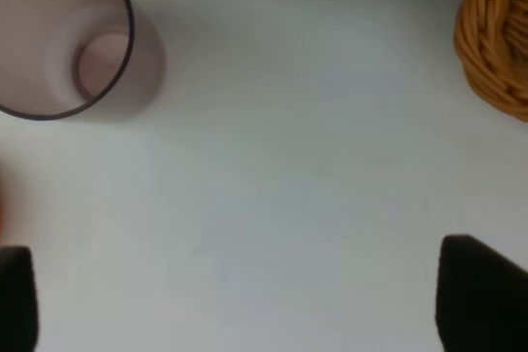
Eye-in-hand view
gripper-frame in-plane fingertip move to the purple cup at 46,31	3.3 inches left, 0.3 inches up.
